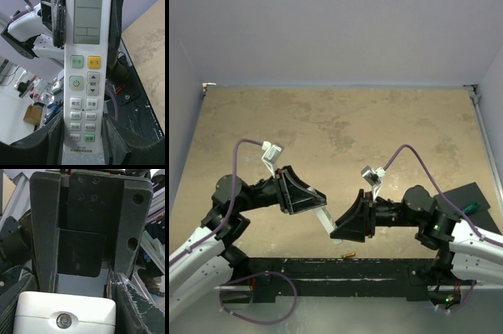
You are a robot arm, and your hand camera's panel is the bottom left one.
Question: pixel column 95, row 218 or pixel column 9, row 258 nearer to camera
Answer: pixel column 95, row 218

Question: Of pixel column 5, row 279 and pixel column 48, row 262, which sits deeper in the scene?
Answer: pixel column 5, row 279

Question: distance from pixel column 18, row 205 to pixel column 95, row 218?
Answer: 53.0 centimeters

